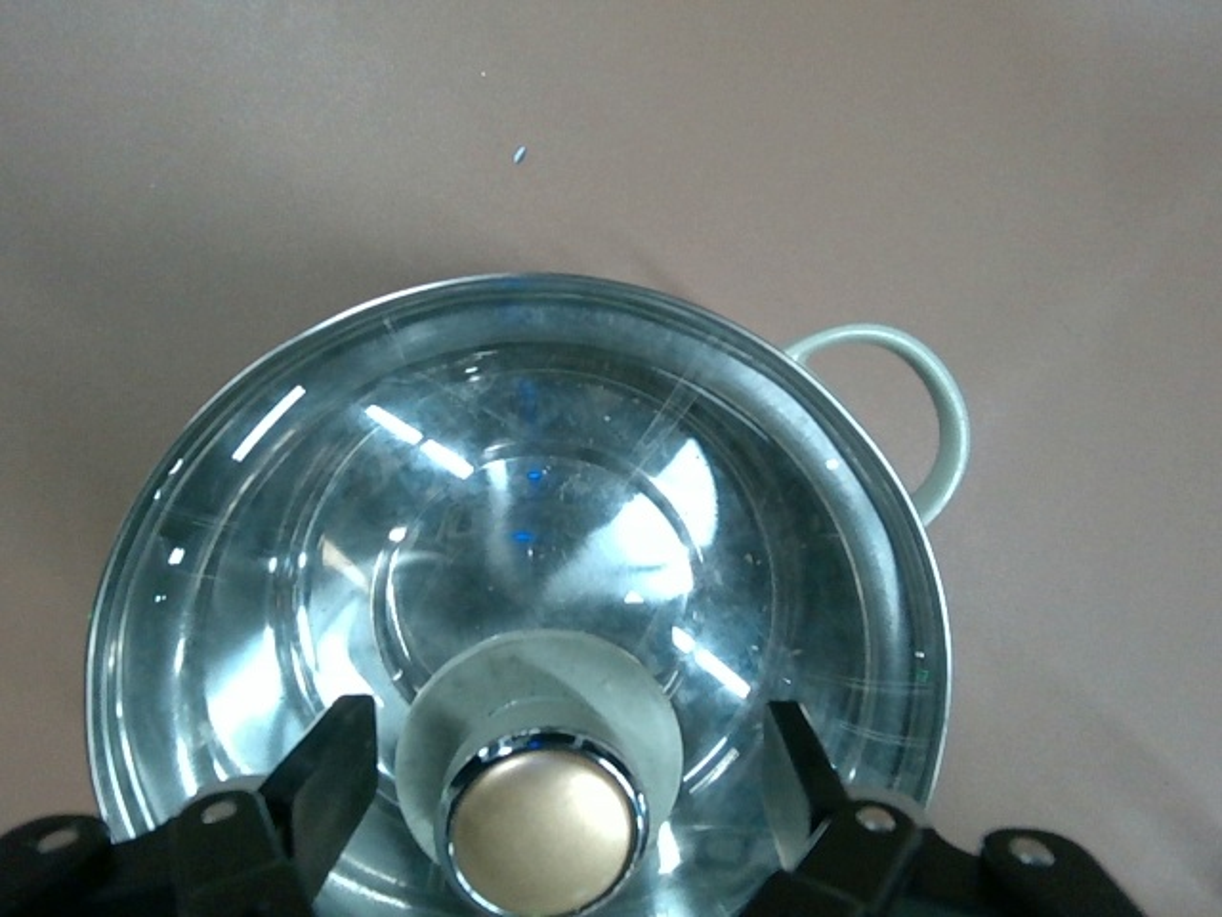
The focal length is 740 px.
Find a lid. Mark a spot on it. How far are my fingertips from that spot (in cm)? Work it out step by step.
Where the fingertips would meet: pixel (570, 746), depth ≈ 16.4 cm
Lid: pixel (478, 459), depth ≈ 28.1 cm
Forward = object depth - fingertip depth = 28.1 - 16.4 = 11.7 cm
Right of the fingertips ≈ -4.2 cm
Down from the fingertips ≈ -6.5 cm
Distance = sqrt(forward^2 + right^2 + down^2) = sqrt(11.7^2 + (-4.2)^2 + (-6.5)^2) = 14.0 cm
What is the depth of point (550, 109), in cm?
31.5
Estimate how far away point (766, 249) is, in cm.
33.1
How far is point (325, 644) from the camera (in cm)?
27.3
